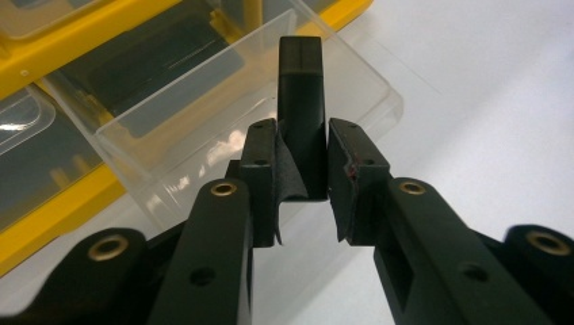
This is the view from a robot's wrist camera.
- point-to-point distance the surface at (408, 241)–the black block at pixel (302, 115): 7 centimeters
